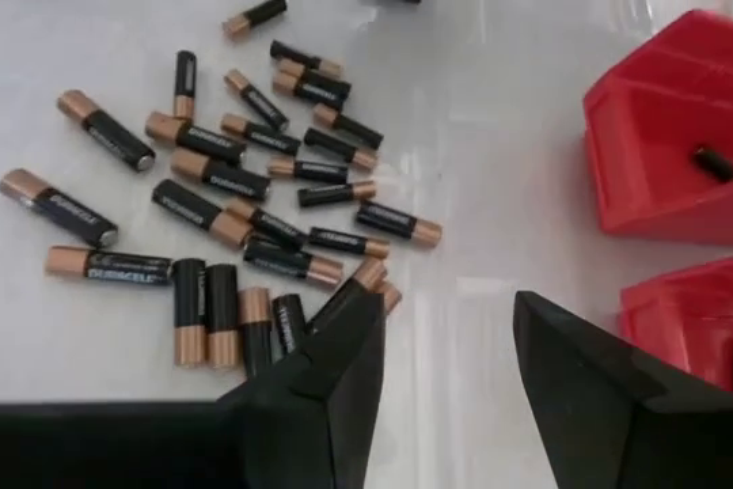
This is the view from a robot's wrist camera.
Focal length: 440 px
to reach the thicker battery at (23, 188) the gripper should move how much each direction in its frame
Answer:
7.2 inches left, 0.4 inches up and 3.7 inches forward.
